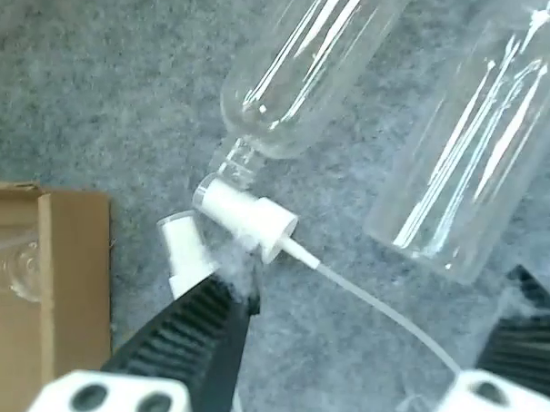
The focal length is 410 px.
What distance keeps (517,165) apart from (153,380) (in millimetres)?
149

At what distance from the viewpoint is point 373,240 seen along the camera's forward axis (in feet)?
0.558

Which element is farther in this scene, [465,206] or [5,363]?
[5,363]

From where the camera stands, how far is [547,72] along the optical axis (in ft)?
0.507

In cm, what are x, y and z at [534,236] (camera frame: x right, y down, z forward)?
(9.9, 1.2, 15.7)

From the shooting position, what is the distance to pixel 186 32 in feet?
0.606

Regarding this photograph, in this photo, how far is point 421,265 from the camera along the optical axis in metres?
0.166

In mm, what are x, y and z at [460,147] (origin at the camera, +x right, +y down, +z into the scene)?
(73, -23, 162)

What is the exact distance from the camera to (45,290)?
0.156m

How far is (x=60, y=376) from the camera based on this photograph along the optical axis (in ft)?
0.531

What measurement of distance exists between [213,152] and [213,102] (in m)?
0.023

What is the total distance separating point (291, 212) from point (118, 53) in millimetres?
110

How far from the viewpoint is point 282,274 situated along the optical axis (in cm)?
17.9

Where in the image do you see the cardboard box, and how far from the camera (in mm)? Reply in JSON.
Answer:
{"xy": [48, 284], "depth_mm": 157}

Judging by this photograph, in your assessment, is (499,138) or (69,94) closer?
(499,138)

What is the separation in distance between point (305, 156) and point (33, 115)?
13.7 centimetres

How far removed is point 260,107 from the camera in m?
0.178
